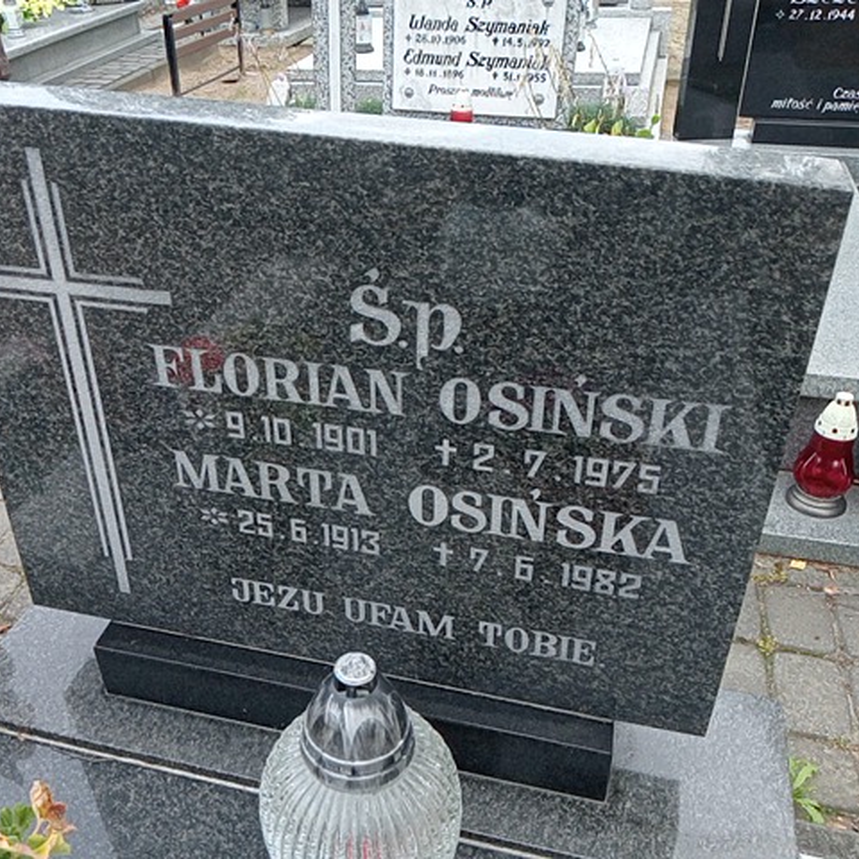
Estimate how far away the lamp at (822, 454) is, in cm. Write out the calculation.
Edge pixels: (843, 391), (811, 516)
Real span ≈ 24.9 cm
Span in pixels = √((843 − 811)² + (516 − 391)²) = 129 px
Focal length ≈ 930 px
Distance from the camera = focal length × real span ÷ span in pixels = 930 × 24.9 ÷ 129 = 179.5 cm
